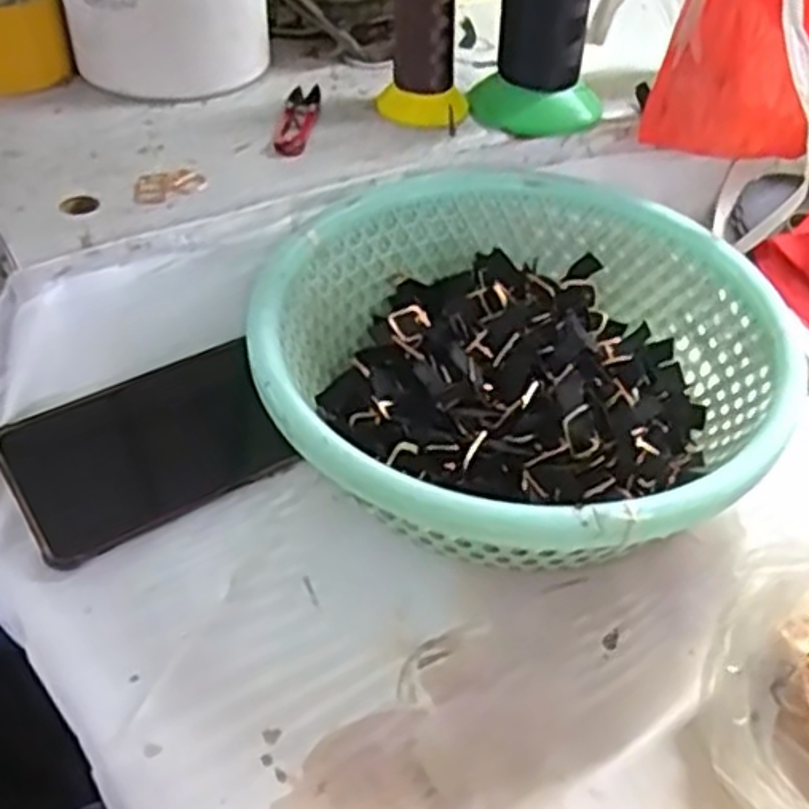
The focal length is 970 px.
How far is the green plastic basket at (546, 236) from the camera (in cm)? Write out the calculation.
Edges: (248, 368), (807, 368)
Actual span ≈ 30.4 cm
Apparent span = 807 - 248 = 559 px
Depth = focal length * actual span / apparent span = 970 * 30.4 / 559 = 52.8 cm
